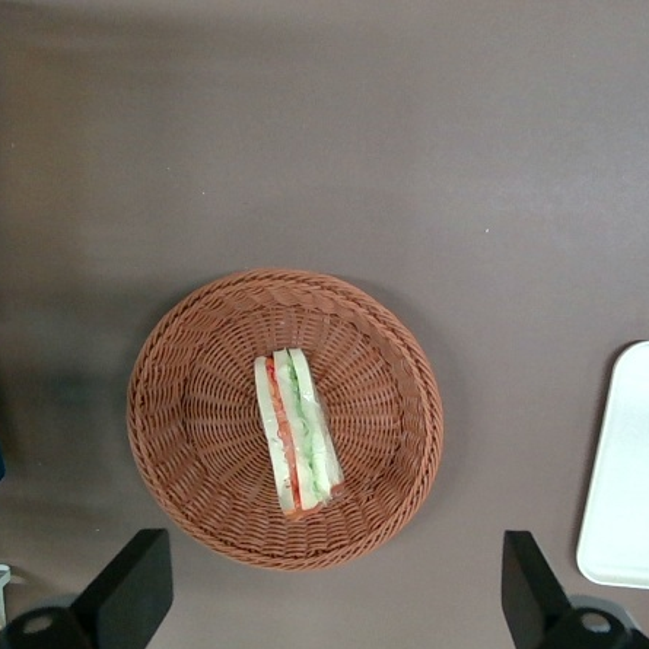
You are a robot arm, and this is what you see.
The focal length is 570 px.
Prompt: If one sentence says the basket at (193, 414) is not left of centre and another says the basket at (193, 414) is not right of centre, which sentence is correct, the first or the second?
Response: the second

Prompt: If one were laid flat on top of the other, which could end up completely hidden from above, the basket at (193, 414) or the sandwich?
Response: the sandwich

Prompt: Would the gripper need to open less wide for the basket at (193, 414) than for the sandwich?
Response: no

